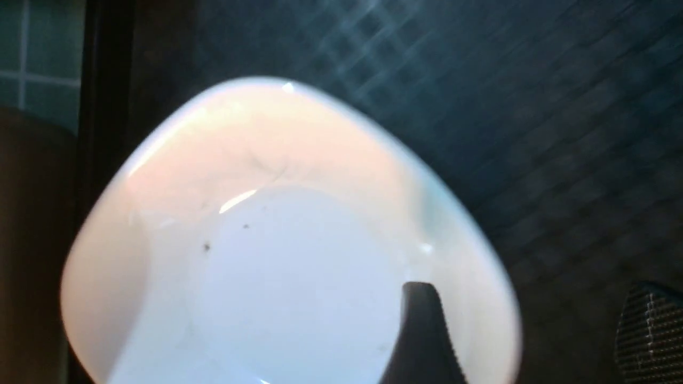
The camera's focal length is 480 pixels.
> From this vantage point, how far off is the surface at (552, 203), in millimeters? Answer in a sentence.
The camera is 143 millimetres from the surface at (552, 203).
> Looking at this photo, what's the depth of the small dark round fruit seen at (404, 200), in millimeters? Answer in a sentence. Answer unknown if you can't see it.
unknown
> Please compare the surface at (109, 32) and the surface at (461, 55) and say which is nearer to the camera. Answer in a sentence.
The surface at (461, 55) is closer.
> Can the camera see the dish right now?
Yes
